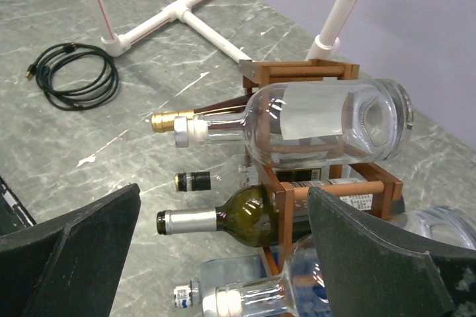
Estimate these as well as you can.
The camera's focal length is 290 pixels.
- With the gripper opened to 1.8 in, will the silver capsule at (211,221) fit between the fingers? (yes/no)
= Yes
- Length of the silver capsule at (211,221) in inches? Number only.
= 2.6
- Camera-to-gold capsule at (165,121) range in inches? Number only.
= 16.2
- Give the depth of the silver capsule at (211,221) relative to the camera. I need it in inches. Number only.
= 13.0
